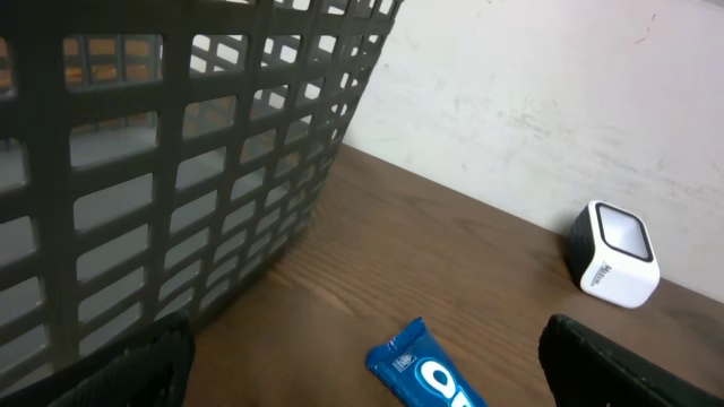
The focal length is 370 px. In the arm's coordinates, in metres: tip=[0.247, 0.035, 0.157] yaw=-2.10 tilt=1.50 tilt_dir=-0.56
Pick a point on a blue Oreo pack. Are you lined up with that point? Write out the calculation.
Blue Oreo pack: pixel (411, 363)
Spot straight below the gripper: below the image
Error right in the image ≈ 0.086 m
Error up in the image ≈ 0.109 m
Image right, in the arm's axes = (cos(yaw), sin(yaw)) = (cos(-2.10), sin(-2.10)) = (-0.505, -0.863)
Image up, in the arm's axes = (-sin(yaw), cos(yaw)) = (0.863, -0.505)
Move = error right · image right + error up · image up = 0.086 · (-0.505, -0.863) + 0.109 · (0.863, -0.505) = (0.051, -0.129) m
Goal = tip + move = (0.247, 0.035) + (0.051, -0.129) = (0.298, -0.094) m
Distance to move = √(0.051² + (-0.129)²) = 0.139 m
Lined up (within 0.02 m)? 0.139 ≥ 0.02, so no
